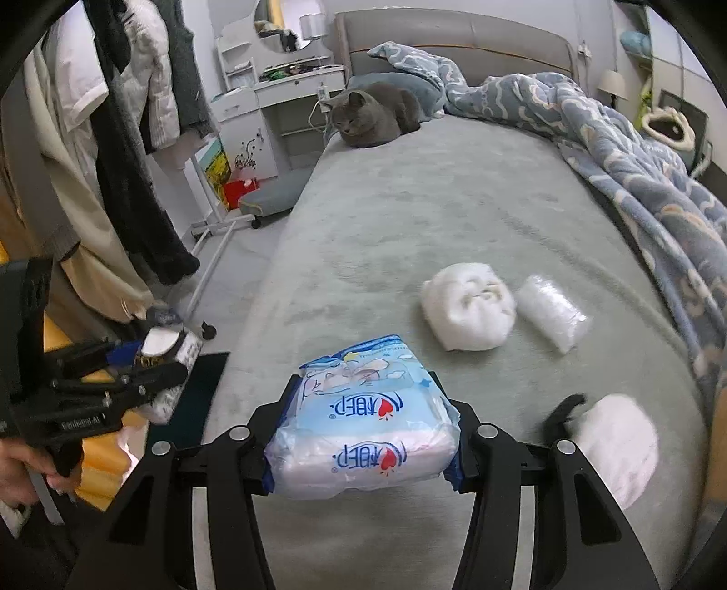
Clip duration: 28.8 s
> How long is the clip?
28.8 s
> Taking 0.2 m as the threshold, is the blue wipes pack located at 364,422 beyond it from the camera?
no
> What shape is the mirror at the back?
The mirror looks round.
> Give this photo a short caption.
Gripper holding a pack over a bed
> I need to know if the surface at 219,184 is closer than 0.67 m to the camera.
no
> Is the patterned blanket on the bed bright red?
No, it's blue-grey and white.
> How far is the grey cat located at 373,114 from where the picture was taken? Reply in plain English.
Its depth is about 0.494 m.
